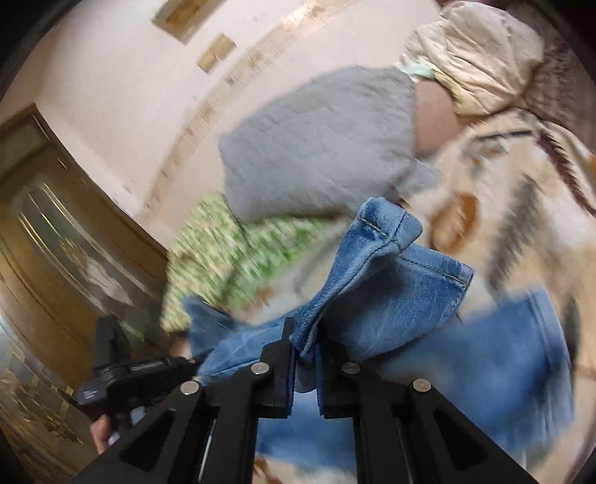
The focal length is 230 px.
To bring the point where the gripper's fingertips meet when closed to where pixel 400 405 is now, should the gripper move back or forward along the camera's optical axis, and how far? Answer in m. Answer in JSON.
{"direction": "back", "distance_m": 0.070}

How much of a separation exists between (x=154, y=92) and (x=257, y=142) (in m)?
0.725

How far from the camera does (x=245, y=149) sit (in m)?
0.588

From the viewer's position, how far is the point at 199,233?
727 millimetres

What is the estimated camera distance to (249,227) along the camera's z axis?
2.176 feet

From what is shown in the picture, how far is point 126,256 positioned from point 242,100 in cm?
101.2

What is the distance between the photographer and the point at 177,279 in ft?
2.356

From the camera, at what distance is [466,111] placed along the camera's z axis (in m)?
0.338

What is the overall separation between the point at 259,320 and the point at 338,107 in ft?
1.623

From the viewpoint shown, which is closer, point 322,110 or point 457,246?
point 457,246

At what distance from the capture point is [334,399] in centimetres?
6.3

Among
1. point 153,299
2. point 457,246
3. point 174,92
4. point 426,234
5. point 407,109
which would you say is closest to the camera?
point 457,246

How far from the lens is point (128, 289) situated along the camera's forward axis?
3.188 feet

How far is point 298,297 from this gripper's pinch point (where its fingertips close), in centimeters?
31.3

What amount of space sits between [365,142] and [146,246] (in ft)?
4.220

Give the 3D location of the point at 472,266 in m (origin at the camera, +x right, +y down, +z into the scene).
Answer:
(0.211, 0.004, 0.227)

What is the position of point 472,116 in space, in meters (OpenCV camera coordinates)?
(0.405, -0.348, 0.344)

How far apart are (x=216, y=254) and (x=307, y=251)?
0.267m

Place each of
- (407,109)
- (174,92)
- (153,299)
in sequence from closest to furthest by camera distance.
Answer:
1. (407,109)
2. (174,92)
3. (153,299)

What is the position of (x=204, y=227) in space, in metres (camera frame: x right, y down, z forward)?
(-0.325, -0.118, 0.713)

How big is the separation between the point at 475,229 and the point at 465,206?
0.051m

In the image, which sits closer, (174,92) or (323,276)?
(323,276)

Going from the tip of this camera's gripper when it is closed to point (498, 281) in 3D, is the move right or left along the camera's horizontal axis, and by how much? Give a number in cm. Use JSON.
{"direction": "right", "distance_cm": 22.1}

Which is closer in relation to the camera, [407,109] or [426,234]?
[426,234]

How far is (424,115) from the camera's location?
39.8cm

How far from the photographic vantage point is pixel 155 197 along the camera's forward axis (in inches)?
42.42

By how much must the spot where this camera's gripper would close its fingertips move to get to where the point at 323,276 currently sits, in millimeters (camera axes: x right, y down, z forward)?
(39, -10, 301)
